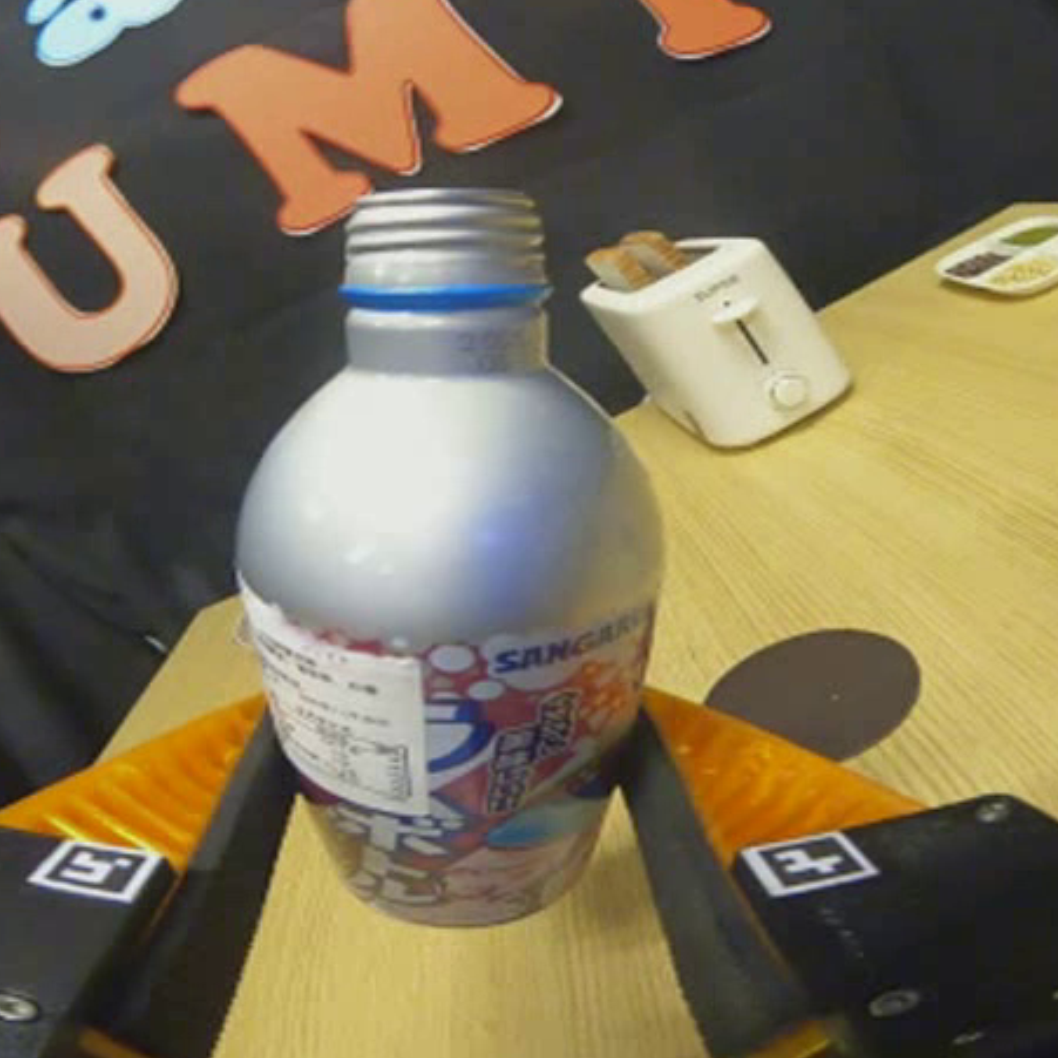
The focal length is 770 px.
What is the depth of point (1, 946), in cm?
4.8
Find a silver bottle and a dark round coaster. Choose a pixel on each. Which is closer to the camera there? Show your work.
Silver bottle: pixel (449, 533), depth ≈ 8.7 cm
Dark round coaster: pixel (824, 686), depth ≈ 27.6 cm
Depths: 8.7 < 27.6
Closer: silver bottle
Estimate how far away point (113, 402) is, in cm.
91.5
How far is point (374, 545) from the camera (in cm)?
8.9
